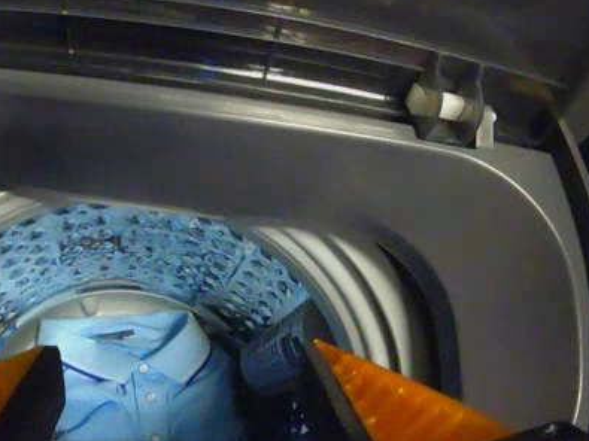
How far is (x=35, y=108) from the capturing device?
14.5 cm

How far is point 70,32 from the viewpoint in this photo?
0.153 meters

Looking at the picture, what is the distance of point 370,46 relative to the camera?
0.561 ft

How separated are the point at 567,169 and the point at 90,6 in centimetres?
20.8

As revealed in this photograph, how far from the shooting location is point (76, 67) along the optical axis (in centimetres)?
16.0

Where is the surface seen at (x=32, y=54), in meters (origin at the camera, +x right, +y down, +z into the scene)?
(-0.098, -0.072, 0.156)

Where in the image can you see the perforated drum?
[102, 252]

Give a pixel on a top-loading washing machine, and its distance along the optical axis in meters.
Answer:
(117, 163), 0.174 meters

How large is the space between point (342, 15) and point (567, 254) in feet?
0.445

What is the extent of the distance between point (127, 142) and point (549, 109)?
0.604ft

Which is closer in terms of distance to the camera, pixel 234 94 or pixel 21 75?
pixel 21 75

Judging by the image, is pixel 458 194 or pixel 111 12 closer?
pixel 111 12

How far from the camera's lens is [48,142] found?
160 mm

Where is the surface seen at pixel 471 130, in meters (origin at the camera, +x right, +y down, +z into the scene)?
(0.071, -0.038, 0.181)

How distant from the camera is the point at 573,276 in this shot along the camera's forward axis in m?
0.170

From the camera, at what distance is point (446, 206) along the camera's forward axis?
20.4 centimetres

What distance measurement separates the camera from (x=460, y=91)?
0.181 meters

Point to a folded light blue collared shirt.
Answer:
(146, 416)

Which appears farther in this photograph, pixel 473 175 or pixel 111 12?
pixel 473 175

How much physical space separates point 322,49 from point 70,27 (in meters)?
0.094
